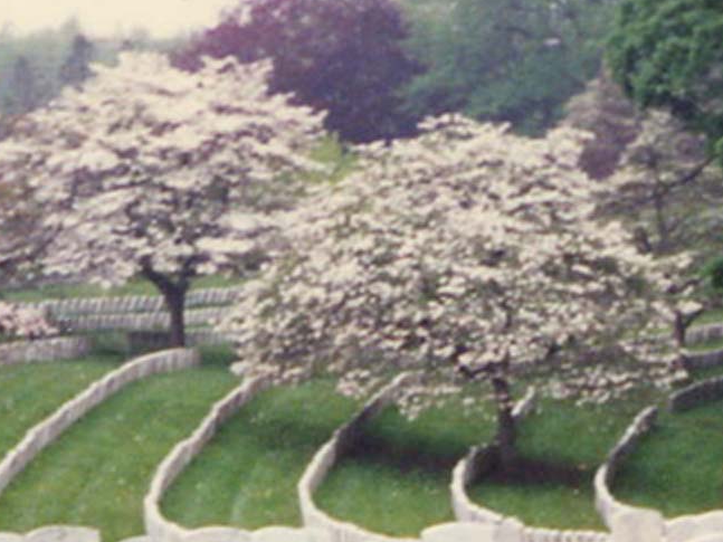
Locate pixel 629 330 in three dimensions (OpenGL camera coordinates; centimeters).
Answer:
(536, -119, -4432)

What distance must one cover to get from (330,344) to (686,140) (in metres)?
15.0

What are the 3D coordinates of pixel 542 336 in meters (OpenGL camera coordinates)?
(3.52, -1.29, -43.30)

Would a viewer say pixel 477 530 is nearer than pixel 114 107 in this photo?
Yes

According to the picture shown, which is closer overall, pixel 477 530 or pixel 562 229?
pixel 477 530

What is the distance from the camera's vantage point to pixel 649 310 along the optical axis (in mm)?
44372

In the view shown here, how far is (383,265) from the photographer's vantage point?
45451 millimetres

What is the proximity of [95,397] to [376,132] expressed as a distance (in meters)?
32.4

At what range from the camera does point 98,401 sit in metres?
48.3

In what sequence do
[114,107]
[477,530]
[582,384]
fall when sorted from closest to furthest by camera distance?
[477,530] → [582,384] → [114,107]

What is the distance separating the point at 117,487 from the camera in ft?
133

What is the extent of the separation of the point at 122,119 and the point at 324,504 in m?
22.4

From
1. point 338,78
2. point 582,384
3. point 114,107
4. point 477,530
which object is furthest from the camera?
point 338,78

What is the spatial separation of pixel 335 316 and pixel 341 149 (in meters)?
26.2

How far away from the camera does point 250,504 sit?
128 feet

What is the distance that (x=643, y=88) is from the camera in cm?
4474

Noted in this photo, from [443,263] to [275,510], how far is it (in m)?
7.83

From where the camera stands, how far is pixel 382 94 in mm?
79336

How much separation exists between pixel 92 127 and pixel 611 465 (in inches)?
908

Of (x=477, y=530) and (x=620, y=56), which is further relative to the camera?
(x=620, y=56)

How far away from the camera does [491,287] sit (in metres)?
44.2

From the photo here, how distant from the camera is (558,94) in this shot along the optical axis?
255 ft

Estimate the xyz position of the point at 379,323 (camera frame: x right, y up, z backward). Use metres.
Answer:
(0.36, -1.05, -44.72)
